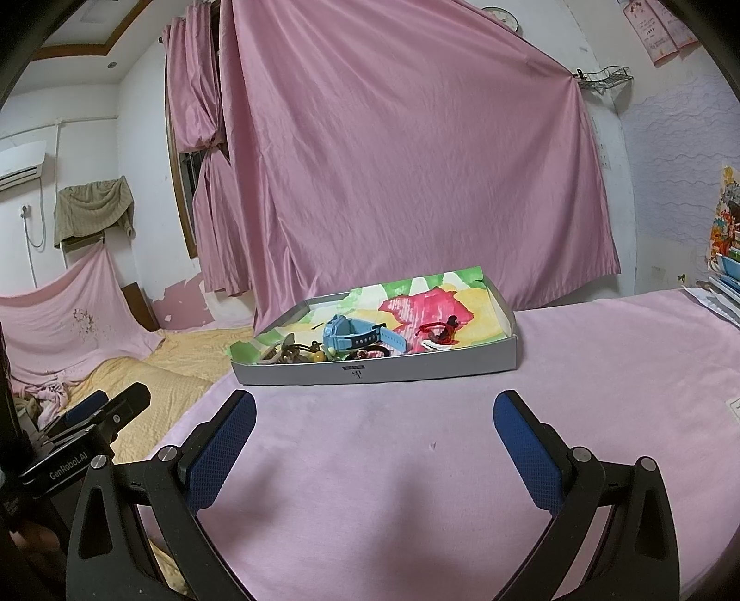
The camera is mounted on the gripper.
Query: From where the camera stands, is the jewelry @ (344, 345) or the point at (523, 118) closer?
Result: jewelry @ (344, 345)
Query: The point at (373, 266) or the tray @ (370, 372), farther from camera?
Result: point at (373, 266)
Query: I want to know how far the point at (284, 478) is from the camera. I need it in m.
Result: 0.190
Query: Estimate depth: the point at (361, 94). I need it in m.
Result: 0.929
